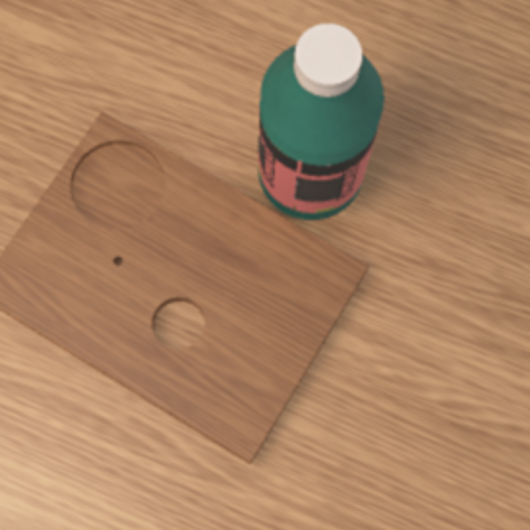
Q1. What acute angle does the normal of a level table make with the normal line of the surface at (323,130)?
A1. 59 deg

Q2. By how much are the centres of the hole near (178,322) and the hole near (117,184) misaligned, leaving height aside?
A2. 8.8 centimetres

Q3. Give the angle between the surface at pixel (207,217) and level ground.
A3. 0 deg

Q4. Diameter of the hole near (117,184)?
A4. 5.4 centimetres

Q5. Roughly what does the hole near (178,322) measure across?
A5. 2.9 centimetres

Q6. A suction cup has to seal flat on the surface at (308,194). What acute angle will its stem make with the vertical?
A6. 90 deg

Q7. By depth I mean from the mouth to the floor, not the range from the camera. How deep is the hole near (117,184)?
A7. 0.5 centimetres

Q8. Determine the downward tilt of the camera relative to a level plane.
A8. 74 deg

